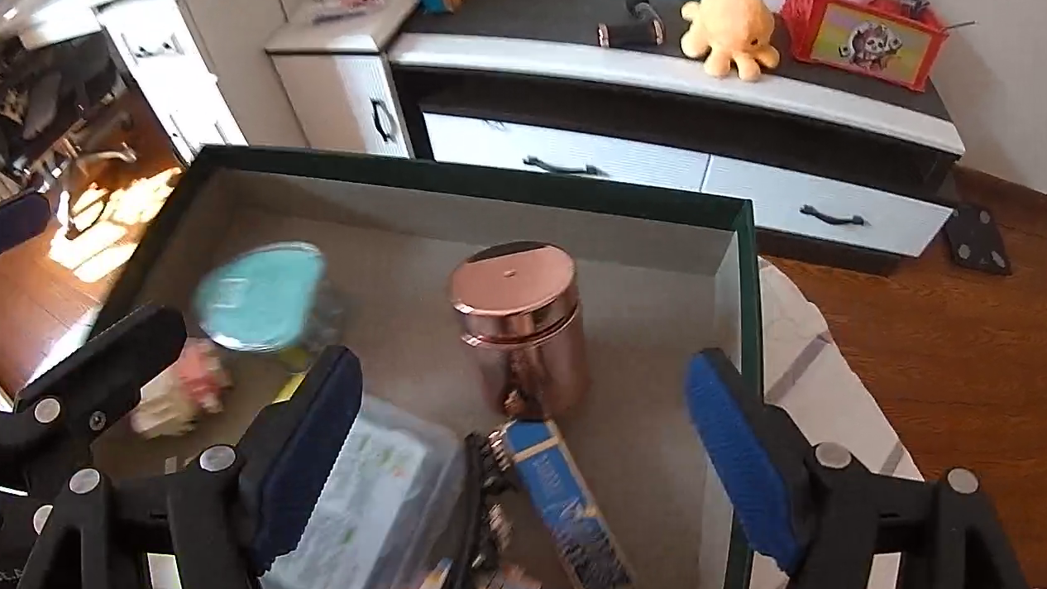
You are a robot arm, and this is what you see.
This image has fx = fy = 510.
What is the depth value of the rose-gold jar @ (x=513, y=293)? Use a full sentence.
From where the picture was taken, the rose-gold jar @ (x=513, y=293) is about 6.9 in away.
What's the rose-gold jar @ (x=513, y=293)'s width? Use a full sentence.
Width-wise, the rose-gold jar @ (x=513, y=293) comes in at 1.7 in.
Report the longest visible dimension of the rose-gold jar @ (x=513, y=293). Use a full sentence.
Based on the photo, the length of the rose-gold jar @ (x=513, y=293) is estimated at 2.6 in.
